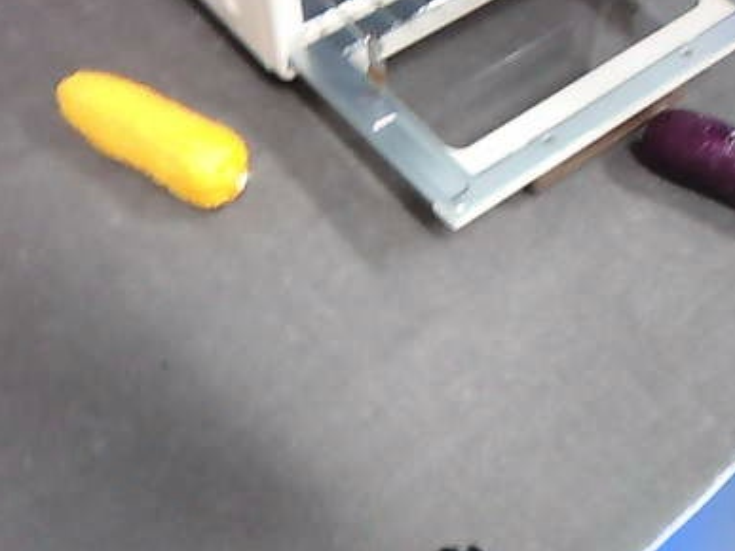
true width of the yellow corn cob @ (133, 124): 5cm.
